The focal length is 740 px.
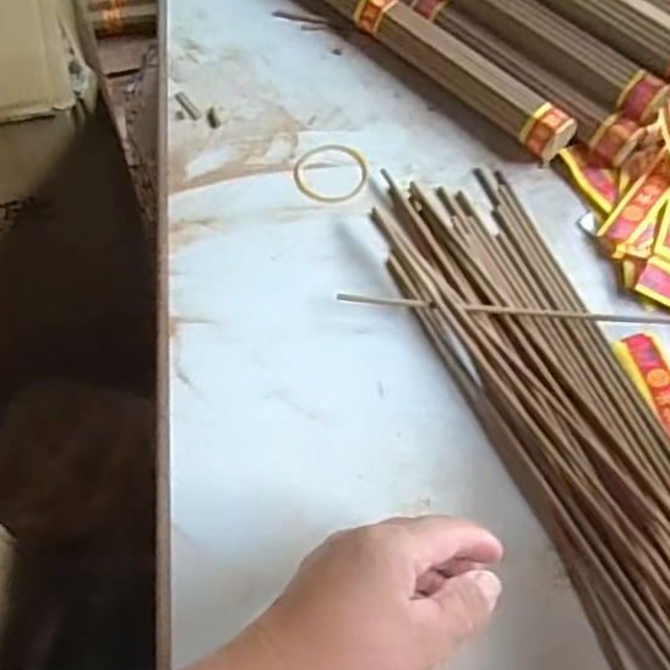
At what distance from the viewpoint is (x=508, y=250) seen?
460 millimetres

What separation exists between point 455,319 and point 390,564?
0.625ft

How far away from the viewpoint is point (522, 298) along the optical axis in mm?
443

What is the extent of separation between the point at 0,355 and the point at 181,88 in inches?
15.02

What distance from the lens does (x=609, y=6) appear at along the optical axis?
1.609 ft

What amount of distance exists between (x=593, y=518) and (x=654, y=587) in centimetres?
4.1

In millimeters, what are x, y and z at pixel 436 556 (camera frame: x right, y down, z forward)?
(39, 87, 288)

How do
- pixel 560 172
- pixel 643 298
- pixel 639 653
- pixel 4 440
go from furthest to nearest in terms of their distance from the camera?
pixel 4 440 > pixel 560 172 > pixel 643 298 > pixel 639 653

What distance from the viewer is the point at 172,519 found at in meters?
0.364

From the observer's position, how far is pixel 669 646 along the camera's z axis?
34.9 cm

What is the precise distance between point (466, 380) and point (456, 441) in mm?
37

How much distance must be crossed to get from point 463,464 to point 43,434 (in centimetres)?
53.3

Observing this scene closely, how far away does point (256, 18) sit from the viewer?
547mm

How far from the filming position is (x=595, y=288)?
451 millimetres

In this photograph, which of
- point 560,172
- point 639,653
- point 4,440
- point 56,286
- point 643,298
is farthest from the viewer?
point 4,440

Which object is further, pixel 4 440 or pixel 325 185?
pixel 4 440

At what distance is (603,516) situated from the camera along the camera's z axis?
1.252ft

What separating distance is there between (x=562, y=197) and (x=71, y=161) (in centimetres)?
37.7

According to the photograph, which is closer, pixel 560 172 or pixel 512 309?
pixel 512 309

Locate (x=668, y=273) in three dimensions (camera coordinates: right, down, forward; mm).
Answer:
(184, -31, 447)

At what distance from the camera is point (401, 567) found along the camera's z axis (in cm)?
27.3

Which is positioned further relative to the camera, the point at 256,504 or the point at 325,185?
the point at 325,185

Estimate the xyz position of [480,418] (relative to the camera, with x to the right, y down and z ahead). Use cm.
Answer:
(7.7, 4.6, 40.7)
